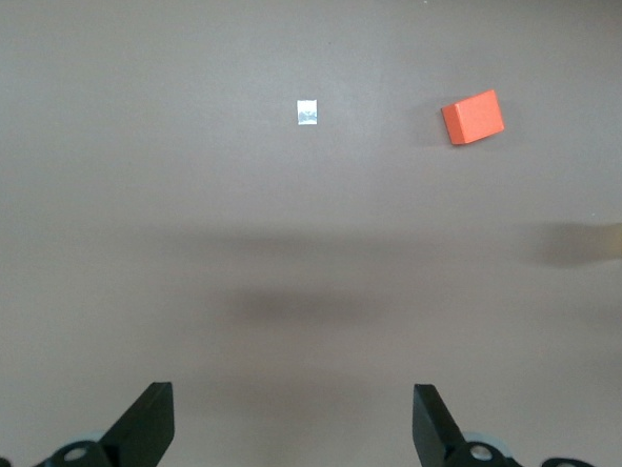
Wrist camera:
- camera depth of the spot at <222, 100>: 51.4 centimeters.
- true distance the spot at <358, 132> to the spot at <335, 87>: 6.2 centimeters.
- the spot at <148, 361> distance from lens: 57.2 centimeters.
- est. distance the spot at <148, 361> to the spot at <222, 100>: 37.0 centimeters.
